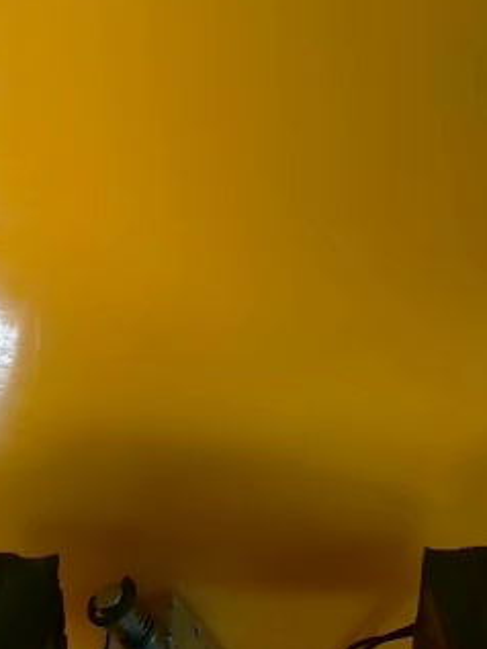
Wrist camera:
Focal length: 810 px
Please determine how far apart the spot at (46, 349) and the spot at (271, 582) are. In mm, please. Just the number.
48

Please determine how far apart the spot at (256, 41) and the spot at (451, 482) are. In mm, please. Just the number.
62

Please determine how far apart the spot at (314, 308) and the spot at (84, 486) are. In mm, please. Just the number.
39

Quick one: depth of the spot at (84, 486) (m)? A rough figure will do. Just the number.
0.11

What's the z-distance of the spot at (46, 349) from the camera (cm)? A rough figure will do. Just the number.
9

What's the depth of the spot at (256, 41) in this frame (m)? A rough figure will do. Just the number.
0.07

